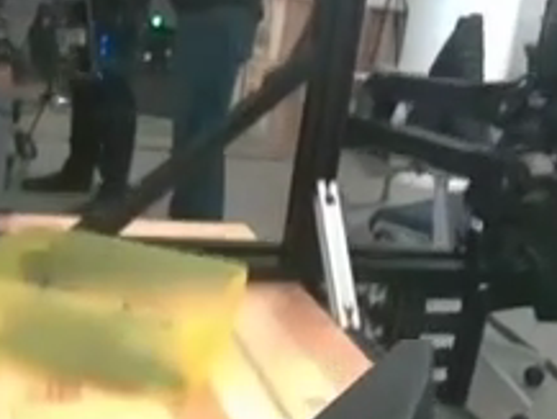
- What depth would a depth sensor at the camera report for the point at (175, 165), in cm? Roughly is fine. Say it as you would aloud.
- seventy-nine centimetres
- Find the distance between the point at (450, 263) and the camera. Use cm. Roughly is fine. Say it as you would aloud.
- ninety-three centimetres
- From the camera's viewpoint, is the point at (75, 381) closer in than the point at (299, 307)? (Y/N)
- Y
